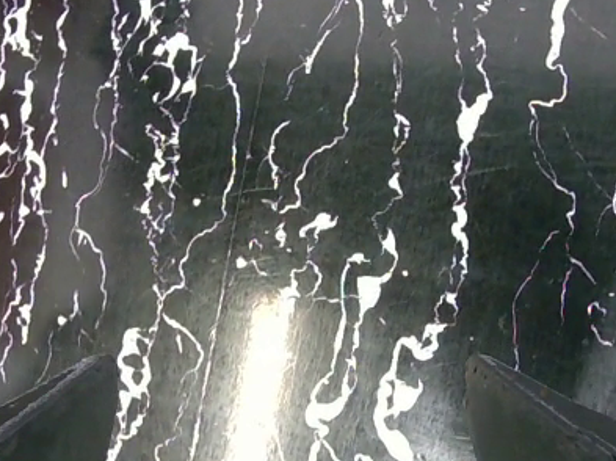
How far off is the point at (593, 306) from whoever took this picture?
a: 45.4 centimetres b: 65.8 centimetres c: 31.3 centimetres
c
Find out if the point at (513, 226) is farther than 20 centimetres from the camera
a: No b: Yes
b
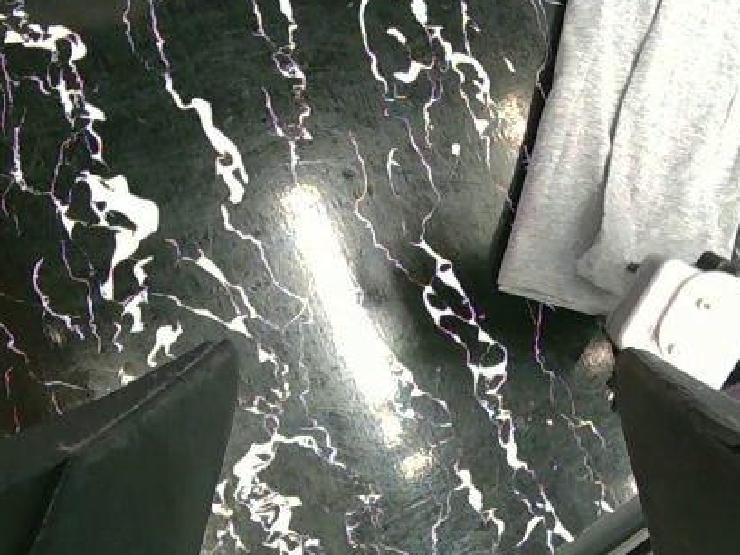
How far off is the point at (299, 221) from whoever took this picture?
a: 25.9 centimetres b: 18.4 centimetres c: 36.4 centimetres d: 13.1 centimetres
c
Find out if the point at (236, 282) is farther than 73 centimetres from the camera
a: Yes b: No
b
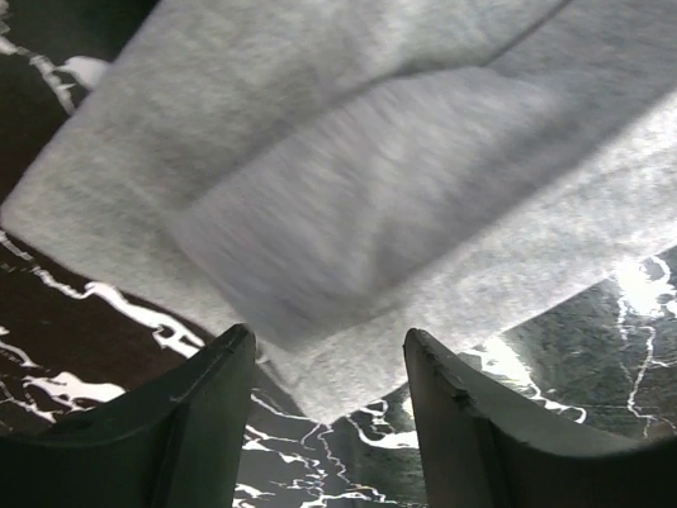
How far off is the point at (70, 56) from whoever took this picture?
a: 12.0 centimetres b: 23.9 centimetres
a
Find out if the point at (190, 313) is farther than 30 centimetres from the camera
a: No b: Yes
a
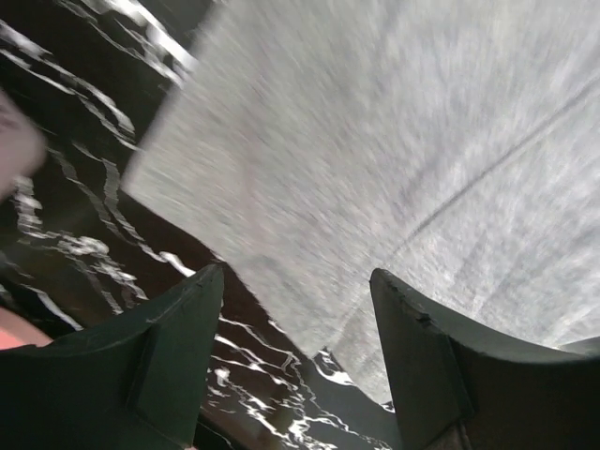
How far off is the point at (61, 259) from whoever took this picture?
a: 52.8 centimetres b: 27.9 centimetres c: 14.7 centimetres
b
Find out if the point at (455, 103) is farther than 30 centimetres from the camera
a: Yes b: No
b
